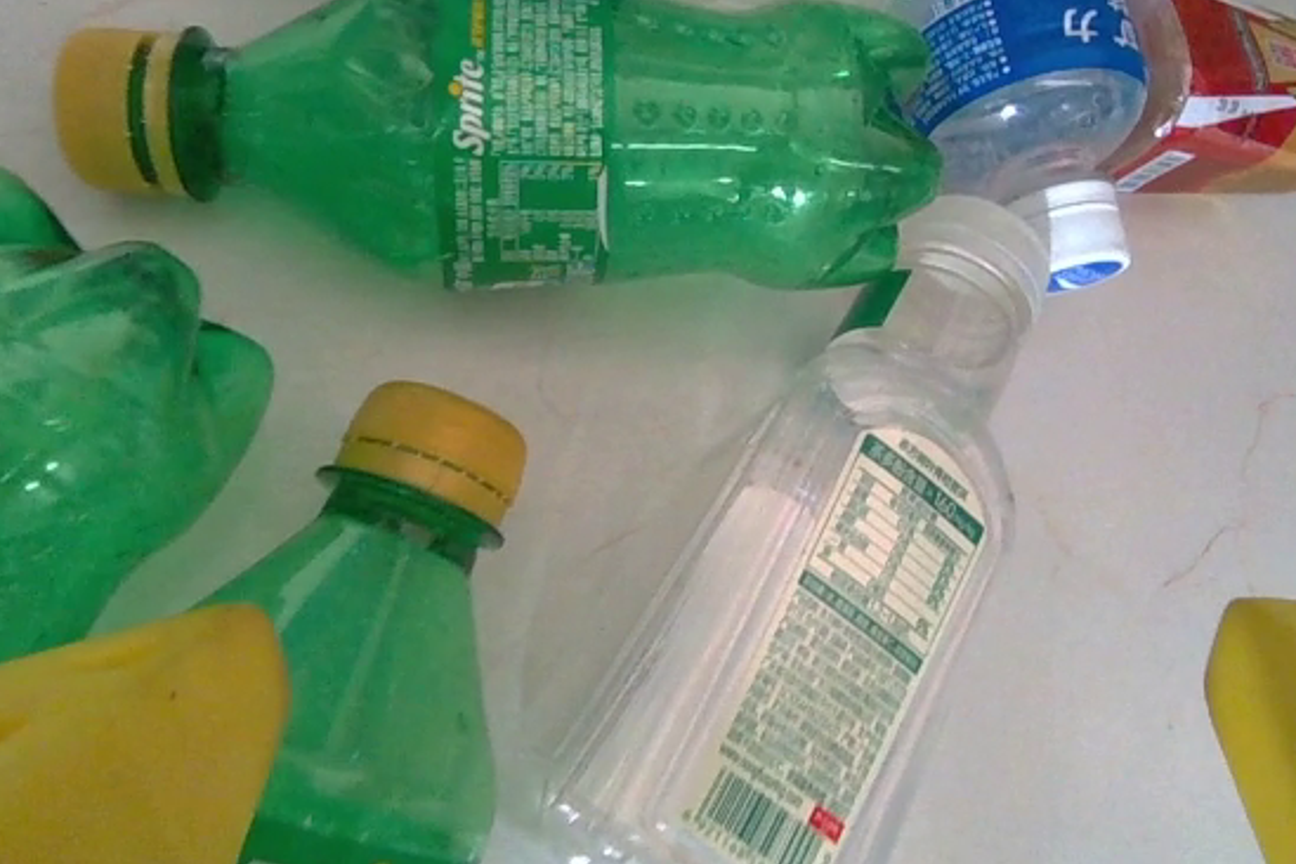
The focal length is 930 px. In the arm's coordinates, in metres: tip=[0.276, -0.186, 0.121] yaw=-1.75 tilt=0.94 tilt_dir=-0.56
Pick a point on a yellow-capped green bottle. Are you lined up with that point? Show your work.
Yellow-capped green bottle: at (376, 685)
Going straight down, the gripper lands at: (502, 673)
Offset right in the picture ≈ -0.028 m
Offset up in the picture ≈ -0.003 m
Picture right, in the arm's axes = (cos(yaw), sin(yaw)) = (cos(-1.75), sin(-1.75)) = (-0.178, -0.984)
Picture up, in the arm's axes = (-sin(yaw), cos(yaw)) = (0.984, -0.178)
Move = offset right * picture right + offset up * picture up = -0.028 * (-0.178, -0.984) + (-0.003) * (0.984, -0.178) = (0.002, 0.028) m
New position = tip + move = (0.276, -0.186) + (0.002, 0.028) = (0.278, -0.158) m
Distance to move = sqrt(0.002^2 + 0.028^2) = 0.028 m
Lined up (within 0.02 m)? 0.028 >= 0.02, so no
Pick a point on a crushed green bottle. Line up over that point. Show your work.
Crushed green bottle: at (79, 426)
Going straight down, the gripper lands at: (502, 673)
Offset right in the picture ≈ -0.071 m
Offset up in the picture ≈ 0.030 m
Picture right, in the arm's axes = (cos(yaw), sin(yaw)) = (cos(-1.75), sin(-1.75)) = (-0.178, -0.984)
Picture up, in the arm's axes = (-sin(yaw), cos(yaw)) = (0.984, -0.178)
Move = offset right * picture right + offset up * picture up = -0.071 * (-0.178, -0.984) + 0.030 * (0.984, -0.178) = (0.042, 0.065) m
New position = tip + move = (0.276, -0.186) + (0.042, 0.065) = (0.318, -0.121) m
Distance to move = sqrt(0.042^2 + 0.065^2) = 0.077 m
Lined up already (within 0.02 m)? 0.077 >= 0.02, so no
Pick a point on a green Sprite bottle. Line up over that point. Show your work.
Green Sprite bottle: at (612, 131)
Going straight down, the gripper lands at: (502, 673)
Offset right in the picture ≈ -0.003 m
Offset up in the picture ≈ 0.087 m
Picture right, in the arm's axes = (cos(yaw), sin(yaw)) = (cos(-1.75), sin(-1.75)) = (-0.178, -0.984)
Picture up, in the arm's axes = (-sin(yaw), cos(yaw)) = (0.984, -0.178)
Move = offset right * picture right + offset up * picture up = -0.003 * (-0.178, -0.984) + 0.087 * (0.984, -0.178) = (0.086, -0.013) m
New position = tip + move = (0.276, -0.186) + (0.086, -0.013) = (0.362, -0.199) m
Distance to move = sqrt(0.086^2 + (-0.013)^2) = 0.087 m
Lined up already (within 0.02 m)? 0.087 >= 0.02, so no
